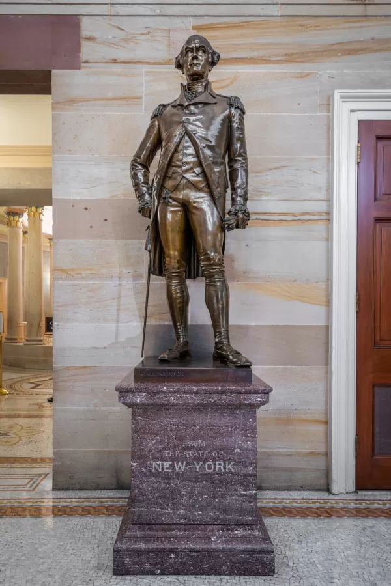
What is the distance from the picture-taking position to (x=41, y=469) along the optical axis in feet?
13.9

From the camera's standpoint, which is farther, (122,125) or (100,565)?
(122,125)

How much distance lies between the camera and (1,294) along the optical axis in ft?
65.9

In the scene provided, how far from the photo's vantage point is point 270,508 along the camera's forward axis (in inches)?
138

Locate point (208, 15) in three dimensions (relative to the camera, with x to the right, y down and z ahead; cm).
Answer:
(12, -239, 399)

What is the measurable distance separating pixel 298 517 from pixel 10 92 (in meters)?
4.55

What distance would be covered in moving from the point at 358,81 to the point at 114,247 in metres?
2.55

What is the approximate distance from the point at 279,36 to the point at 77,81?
1.80m

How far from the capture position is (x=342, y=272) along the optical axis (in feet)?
12.9

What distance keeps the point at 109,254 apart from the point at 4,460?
7.47 ft

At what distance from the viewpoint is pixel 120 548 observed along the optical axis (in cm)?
257

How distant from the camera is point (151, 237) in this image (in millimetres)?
3230

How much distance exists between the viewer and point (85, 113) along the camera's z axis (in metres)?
4.00

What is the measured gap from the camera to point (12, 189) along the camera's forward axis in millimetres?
9562

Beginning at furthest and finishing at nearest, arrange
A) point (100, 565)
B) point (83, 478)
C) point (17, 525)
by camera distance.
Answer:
point (83, 478) > point (17, 525) > point (100, 565)

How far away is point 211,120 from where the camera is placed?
311cm

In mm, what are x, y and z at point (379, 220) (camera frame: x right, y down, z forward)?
(1577, -622, 3971)

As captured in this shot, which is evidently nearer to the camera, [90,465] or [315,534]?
[315,534]

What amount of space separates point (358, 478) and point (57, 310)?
2.92m

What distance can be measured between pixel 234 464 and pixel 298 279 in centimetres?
186

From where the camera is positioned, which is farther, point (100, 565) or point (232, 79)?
point (232, 79)

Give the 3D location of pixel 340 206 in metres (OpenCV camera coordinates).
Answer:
(1.23, -0.74, 3.93)

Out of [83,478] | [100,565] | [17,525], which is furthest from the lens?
[83,478]
